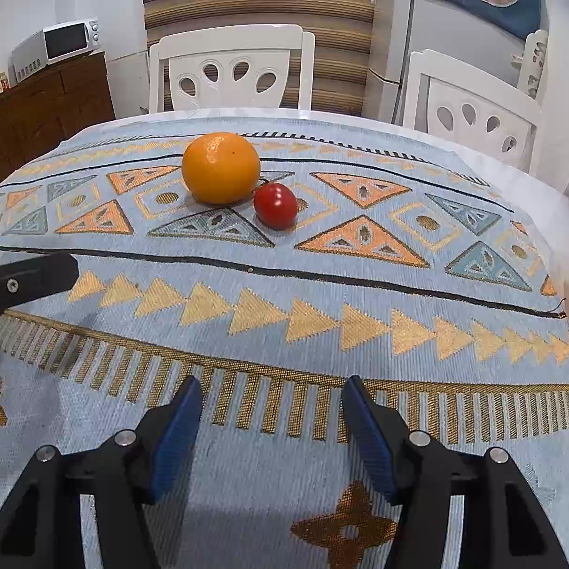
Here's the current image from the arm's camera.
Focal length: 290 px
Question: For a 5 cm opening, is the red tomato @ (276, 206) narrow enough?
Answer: Yes

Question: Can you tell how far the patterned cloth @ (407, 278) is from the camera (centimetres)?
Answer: 15.9 cm

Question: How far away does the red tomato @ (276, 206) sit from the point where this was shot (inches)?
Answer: 6.8 in

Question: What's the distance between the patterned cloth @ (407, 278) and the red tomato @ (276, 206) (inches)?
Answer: 3.6 in

